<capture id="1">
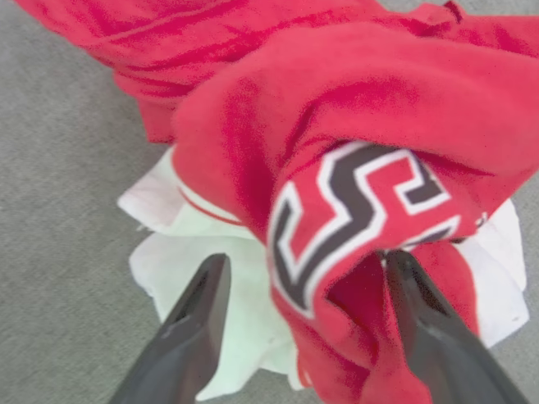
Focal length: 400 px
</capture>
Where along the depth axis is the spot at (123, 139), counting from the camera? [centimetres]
Approx. 19 centimetres
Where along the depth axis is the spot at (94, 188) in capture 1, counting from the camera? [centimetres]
Approx. 18 centimetres
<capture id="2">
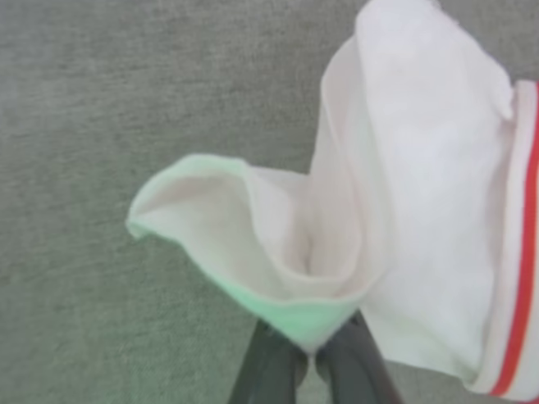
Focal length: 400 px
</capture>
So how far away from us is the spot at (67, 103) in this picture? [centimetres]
Approx. 13 centimetres
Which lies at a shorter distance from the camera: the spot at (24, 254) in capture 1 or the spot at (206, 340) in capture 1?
The spot at (206, 340) in capture 1
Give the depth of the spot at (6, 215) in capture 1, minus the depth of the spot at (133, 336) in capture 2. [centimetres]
5 centimetres
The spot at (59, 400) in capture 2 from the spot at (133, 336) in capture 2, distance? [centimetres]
Approx. 3 centimetres
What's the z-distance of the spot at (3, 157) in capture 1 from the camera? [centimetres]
Approx. 18 centimetres
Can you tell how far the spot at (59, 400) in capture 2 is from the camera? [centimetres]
Approx. 13 centimetres
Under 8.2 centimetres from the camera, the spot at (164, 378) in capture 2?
No
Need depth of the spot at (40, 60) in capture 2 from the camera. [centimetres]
Approx. 13 centimetres
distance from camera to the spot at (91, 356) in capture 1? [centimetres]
Approx. 18 centimetres
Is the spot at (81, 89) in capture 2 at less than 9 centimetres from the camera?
No
